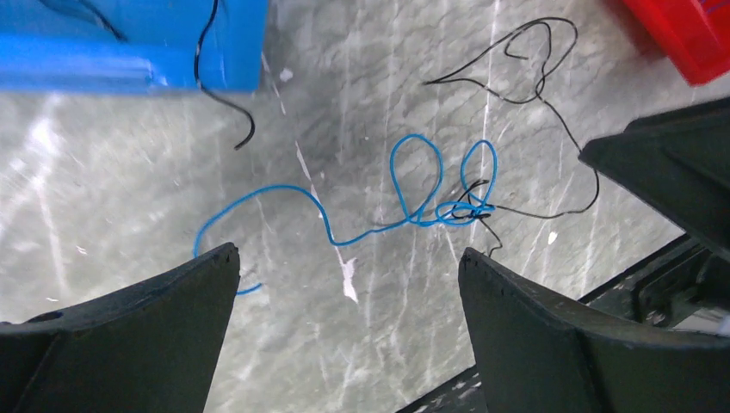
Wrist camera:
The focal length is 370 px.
If the robot turned its wrist camera as little as possible so that the small red bin at pixel (688,23) just slipped out of view, would it turn left or right?

left

If only the right half of the picture were blacked out, would the blue bin at pixel (62,55) be mostly blacked out too?

no

Suppose the blue bin at pixel (62,55) gets flicked horizontally so it leaves the picture as soon as possible. Does it go right or left?

left

